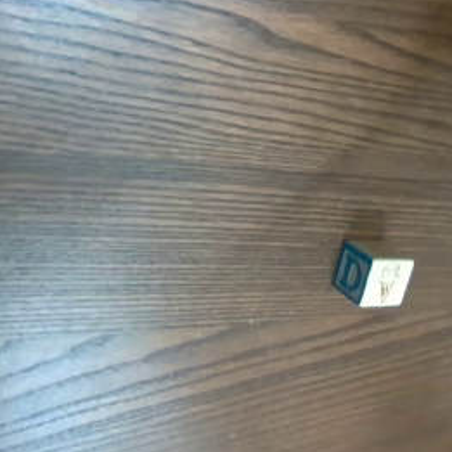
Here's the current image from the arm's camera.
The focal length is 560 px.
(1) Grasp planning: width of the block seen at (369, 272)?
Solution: 4.2 cm
